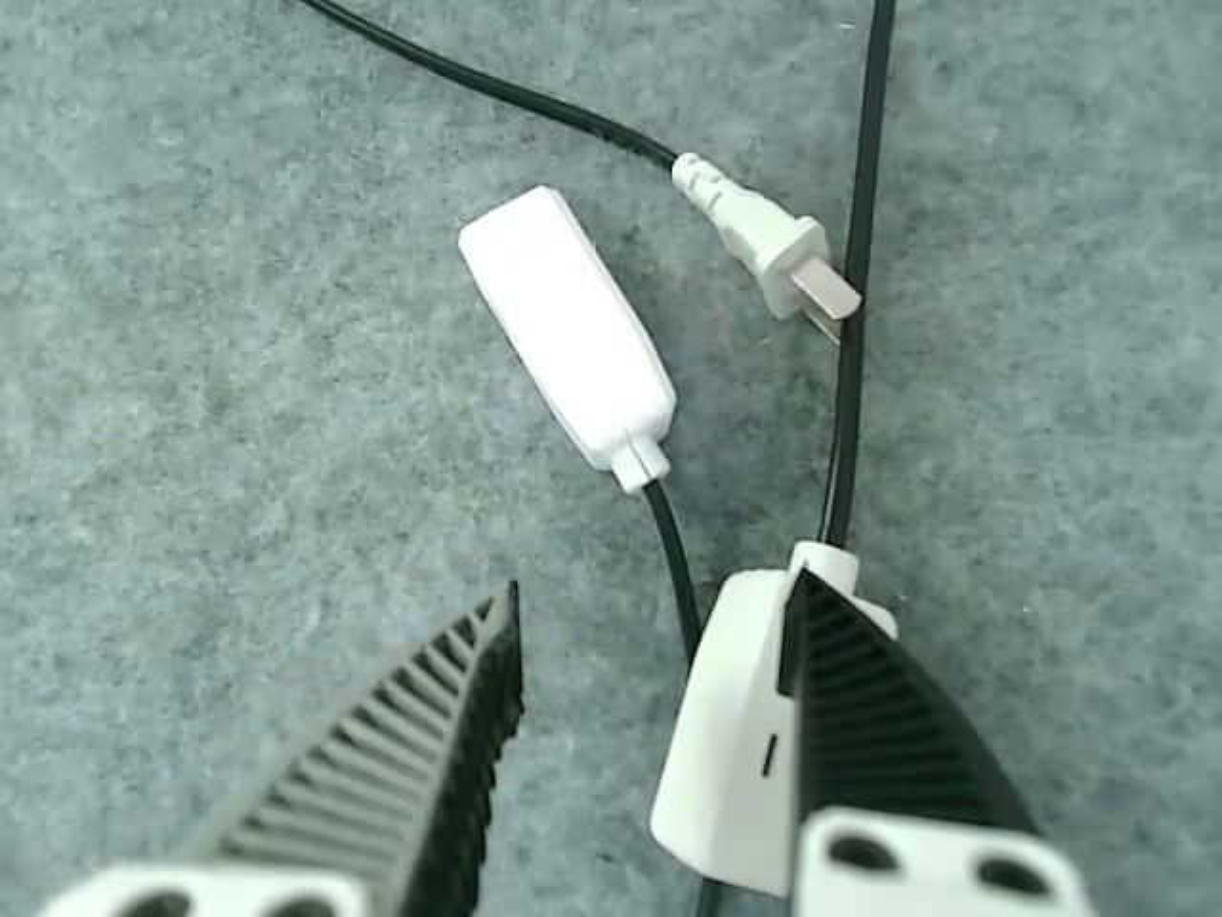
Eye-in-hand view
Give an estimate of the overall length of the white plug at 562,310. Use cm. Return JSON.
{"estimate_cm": 5.7}

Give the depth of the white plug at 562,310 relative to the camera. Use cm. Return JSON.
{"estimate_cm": 15.5}

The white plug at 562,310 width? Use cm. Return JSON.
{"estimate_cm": 2.1}

